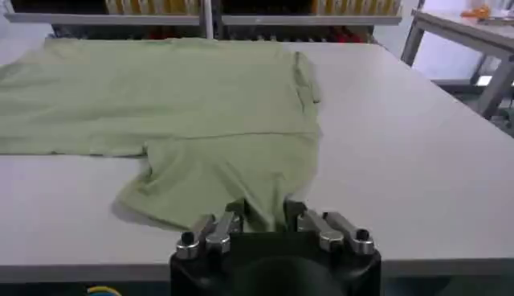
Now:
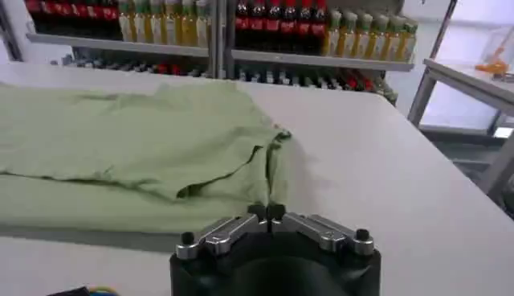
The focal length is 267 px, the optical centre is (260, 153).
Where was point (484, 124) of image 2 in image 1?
[468, 73]
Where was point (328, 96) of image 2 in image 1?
[329, 50]
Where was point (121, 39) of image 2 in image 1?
[106, 11]
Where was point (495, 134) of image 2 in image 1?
[477, 83]
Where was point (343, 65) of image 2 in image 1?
[332, 23]
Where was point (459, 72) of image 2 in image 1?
[446, 20]
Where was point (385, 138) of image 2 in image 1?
[386, 80]
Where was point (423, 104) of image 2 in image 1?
[412, 55]
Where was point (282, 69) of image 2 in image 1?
[272, 32]
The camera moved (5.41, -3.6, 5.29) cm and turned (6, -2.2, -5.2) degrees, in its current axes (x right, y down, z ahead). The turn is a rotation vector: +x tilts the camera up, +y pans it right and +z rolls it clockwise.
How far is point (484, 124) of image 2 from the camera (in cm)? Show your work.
Match in image 1: (468, 73)
Lens distortion: small
Corrected for the turn = (468, 73) rotated by (-6, 2.2, 5.2) degrees = (485, 120)
Parallax in y = 120 − 124 = -4 px, too small to triangulate
Estimated depth ≈ 217.1 cm
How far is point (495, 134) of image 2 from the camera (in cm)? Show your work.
Match in image 1: (477, 83)
Lens distortion: small
Corrected for the turn = (477, 83) rotated by (-6, 2.2, 5.2) degrees = (495, 131)
Parallax in y = 131 − 134 = -3 px, too small to triangulate
Estimated depth ≈ 215.6 cm
